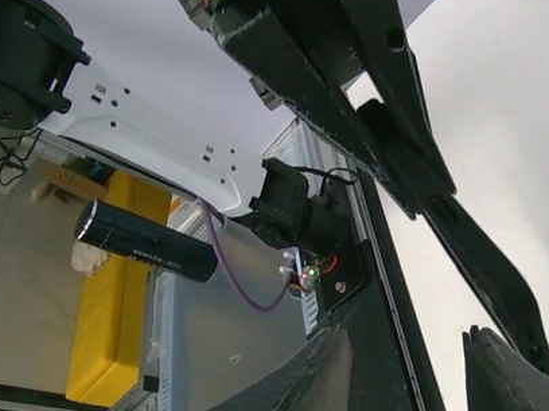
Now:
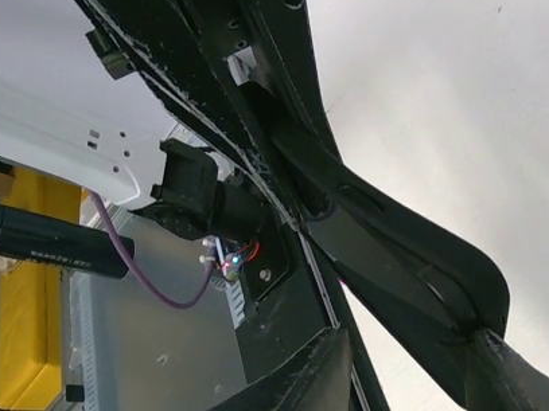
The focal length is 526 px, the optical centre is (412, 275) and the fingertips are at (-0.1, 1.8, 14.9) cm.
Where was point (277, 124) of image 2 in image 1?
[390, 140]
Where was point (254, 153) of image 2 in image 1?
[375, 165]
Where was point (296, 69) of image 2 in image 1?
[403, 97]
